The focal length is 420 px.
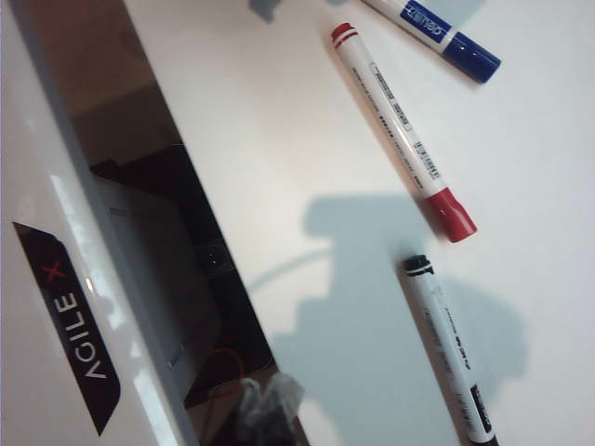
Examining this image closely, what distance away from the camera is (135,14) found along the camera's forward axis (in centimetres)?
26.7

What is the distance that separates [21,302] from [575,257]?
35.5cm

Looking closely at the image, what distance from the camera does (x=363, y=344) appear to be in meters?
0.264

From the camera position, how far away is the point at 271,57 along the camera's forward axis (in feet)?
0.861

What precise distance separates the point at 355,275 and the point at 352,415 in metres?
0.088

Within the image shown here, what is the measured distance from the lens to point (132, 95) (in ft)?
3.523

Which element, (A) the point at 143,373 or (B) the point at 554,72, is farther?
(A) the point at 143,373

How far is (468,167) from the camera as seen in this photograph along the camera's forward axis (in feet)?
0.841

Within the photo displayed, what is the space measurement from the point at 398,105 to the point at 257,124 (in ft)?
0.284

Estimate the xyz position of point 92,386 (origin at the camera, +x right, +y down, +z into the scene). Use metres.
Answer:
(-0.141, 0.110, 0.284)

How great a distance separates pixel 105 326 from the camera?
285 mm

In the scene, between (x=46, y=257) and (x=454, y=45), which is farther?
(x=46, y=257)

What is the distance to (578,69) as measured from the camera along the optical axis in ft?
0.819

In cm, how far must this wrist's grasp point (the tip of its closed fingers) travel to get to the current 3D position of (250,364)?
90.6

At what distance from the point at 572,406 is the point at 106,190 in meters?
0.570

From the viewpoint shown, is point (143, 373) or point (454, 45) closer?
point (454, 45)

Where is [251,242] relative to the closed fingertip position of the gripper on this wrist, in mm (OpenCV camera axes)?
(-24, -24, 171)

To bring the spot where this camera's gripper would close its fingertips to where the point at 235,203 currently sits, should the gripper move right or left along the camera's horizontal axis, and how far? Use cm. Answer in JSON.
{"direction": "left", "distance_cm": 3.4}

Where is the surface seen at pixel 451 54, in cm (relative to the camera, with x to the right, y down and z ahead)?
(8.6, -9.7, 24.7)

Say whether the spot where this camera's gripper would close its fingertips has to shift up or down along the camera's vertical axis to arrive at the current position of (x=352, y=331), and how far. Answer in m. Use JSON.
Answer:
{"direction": "down", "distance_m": 0.031}

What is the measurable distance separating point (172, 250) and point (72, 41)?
0.705 metres

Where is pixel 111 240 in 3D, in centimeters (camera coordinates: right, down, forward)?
(-13.5, 1.3, 29.9)

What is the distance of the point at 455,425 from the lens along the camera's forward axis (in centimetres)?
26.1

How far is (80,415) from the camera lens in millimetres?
284

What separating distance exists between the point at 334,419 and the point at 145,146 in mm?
958
